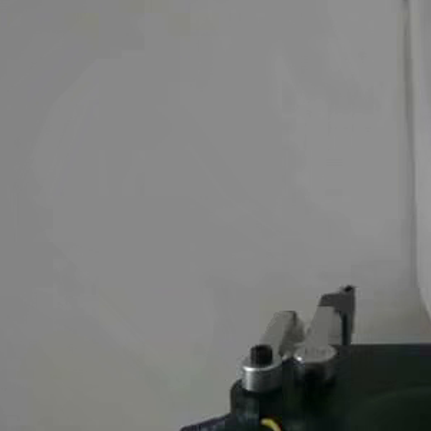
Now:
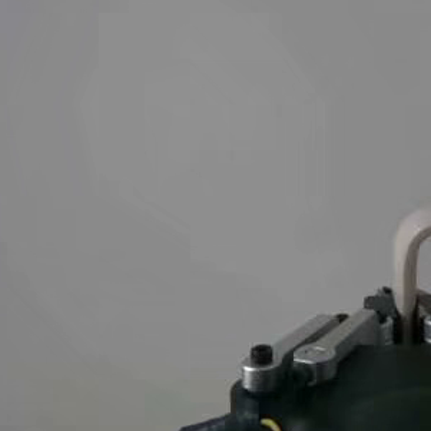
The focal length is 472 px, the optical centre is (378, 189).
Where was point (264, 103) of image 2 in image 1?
[23, 161]
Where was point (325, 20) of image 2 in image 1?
[96, 74]
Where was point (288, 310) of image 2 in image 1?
[61, 397]
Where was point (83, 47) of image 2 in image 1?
out of view
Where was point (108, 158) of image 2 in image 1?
out of view
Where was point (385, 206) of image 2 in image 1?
[174, 277]
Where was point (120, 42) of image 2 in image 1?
out of view
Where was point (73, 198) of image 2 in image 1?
out of view
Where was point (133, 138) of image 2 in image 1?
out of view
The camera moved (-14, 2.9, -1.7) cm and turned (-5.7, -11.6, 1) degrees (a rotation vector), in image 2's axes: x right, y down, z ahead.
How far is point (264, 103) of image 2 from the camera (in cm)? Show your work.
Same point in image 1: (23, 161)
Lens distortion: too large to triangulate
Depth by eye: about 60.6 cm
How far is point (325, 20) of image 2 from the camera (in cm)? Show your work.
Same point in image 1: (96, 74)
Lens distortion: small
Without the rotation = (96, 74) rotated by (5.7, 11.6, -1) degrees = (205, 40)
Disparity in x = 205 - 325 = -120 px
Pixels from centre = 205 - 378 = -173 px
Depth = (focal length * move right - pixels from centre * move ahead) / disparity = (472 * (-14) - (-173) * (-1.7)) / (-120) = (-6608 - 294.1) / (-120) = -6902.1 / (-120) = 57.5 cm
